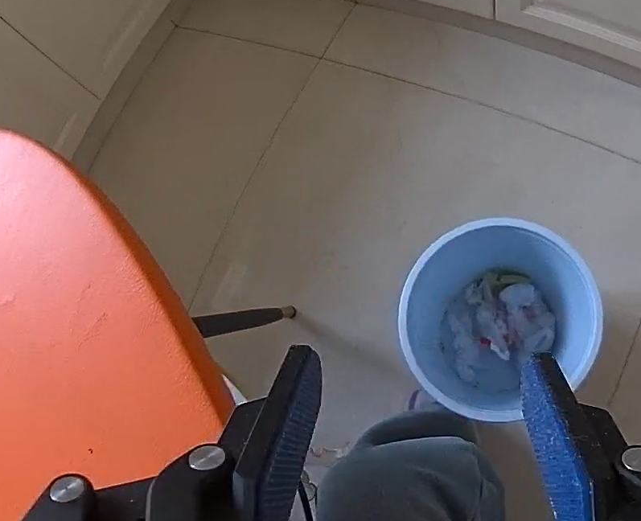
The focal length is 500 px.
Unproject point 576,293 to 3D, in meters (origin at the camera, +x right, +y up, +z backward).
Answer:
(0.323, -0.046, -0.601)

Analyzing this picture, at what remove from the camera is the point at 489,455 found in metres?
0.768

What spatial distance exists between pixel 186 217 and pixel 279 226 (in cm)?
21.8

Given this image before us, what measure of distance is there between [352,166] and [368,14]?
0.371 metres

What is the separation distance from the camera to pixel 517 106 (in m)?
0.885

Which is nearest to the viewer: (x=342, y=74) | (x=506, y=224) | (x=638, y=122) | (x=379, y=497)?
(x=379, y=497)

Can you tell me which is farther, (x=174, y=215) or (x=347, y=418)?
(x=174, y=215)

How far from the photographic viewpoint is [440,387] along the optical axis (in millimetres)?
603

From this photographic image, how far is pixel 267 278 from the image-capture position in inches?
38.08

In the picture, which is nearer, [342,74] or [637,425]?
[637,425]

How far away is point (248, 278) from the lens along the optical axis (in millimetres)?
980

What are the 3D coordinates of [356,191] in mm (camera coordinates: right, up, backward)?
(66, 126, -949)

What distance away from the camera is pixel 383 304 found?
0.885 m

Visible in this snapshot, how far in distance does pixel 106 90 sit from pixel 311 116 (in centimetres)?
51.7

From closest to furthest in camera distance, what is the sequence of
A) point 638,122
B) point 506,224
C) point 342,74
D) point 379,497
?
1. point 379,497
2. point 506,224
3. point 638,122
4. point 342,74

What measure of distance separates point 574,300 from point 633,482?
2.025 ft

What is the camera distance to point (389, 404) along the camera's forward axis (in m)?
0.842

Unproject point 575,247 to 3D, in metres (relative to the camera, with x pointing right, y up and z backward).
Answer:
(0.428, 0.019, -0.798)

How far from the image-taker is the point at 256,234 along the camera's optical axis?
997 mm

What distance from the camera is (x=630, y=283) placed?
0.753 metres

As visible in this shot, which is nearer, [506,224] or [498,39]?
[506,224]

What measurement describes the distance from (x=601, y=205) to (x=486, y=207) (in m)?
0.208

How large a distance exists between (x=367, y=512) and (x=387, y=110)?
780 millimetres
